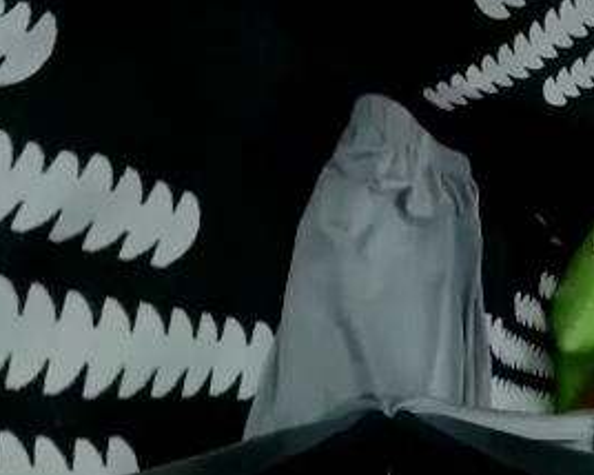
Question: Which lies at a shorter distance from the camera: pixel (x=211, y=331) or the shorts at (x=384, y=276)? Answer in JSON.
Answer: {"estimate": "pixel (x=211, y=331)"}

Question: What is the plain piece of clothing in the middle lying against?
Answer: The grey garment is against a black surface with a white leaf-like pattern.

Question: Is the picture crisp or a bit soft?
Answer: A bit soft and blurry

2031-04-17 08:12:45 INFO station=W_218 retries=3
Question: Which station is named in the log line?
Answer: W_218

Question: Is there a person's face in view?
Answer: No

